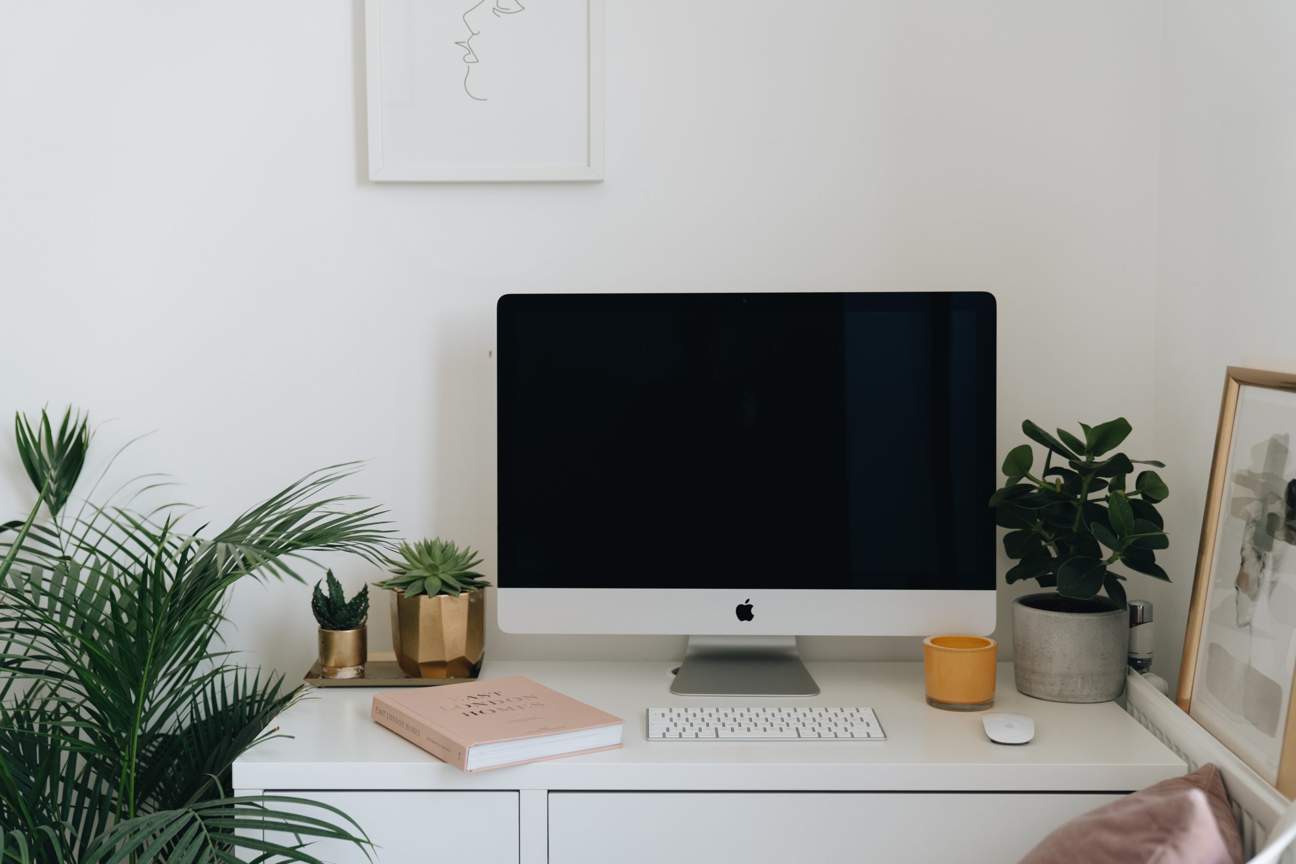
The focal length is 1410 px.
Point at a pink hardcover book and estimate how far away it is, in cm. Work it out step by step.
Location: (495, 722)
Endpoints: (371, 714), (620, 732)
Apparent span = √((620 - 371)² + (732 - 714)²) = 250 px
Physical span ≈ 29.1 cm
Distance from the camera = focal length · physical span / apparent span = 1410 · 29.1 / 250 = 164.1 cm
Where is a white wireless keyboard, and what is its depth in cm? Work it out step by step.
Location: (762, 723)
Endpoints: (648, 723), (881, 728)
Apparent span = √((881 - 648)² + (728 - 723)²) = 233 px
Physical span ≈ 27.8 cm
Distance from the camera = focal length · physical span / apparent span = 1410 · 27.8 / 233 = 168.2 cm
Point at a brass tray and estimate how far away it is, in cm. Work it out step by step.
Location: (378, 675)
Endpoints: (306, 674), (476, 679)
Apparent span = √((476 - 306)² + (679 - 674)²) = 170 px
Physical span ≈ 22.7 cm
Distance from the camera = focal length · physical span / apparent span = 1410 · 22.7 / 170 = 188.3 cm
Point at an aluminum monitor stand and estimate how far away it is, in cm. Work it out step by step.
Location: (743, 667)
Endpoints: (679, 667), (809, 671)
Apparent span = √((809 - 679)² + (671 - 667)²) = 130 px
Physical span ≈ 17.4 cm
Distance from the camera = focal length · physical span / apparent span = 1410 · 17.4 / 130 = 188.7 cm
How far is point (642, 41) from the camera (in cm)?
198.3
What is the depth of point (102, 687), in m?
1.724
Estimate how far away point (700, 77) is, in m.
1.987
